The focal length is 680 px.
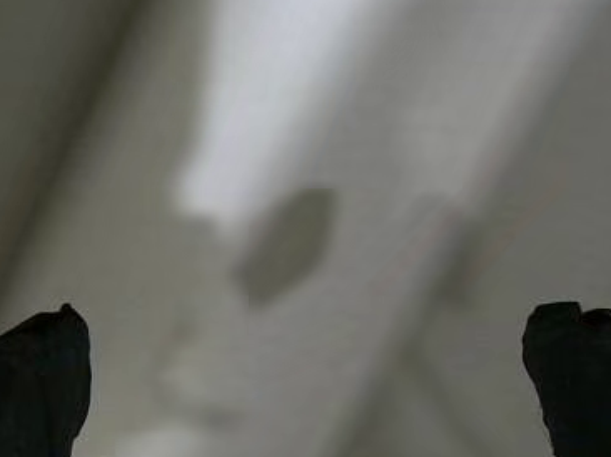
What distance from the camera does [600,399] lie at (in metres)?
0.085

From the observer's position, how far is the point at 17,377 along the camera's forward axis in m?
0.074

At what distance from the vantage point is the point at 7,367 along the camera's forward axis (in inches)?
2.97

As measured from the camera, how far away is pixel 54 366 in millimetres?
85
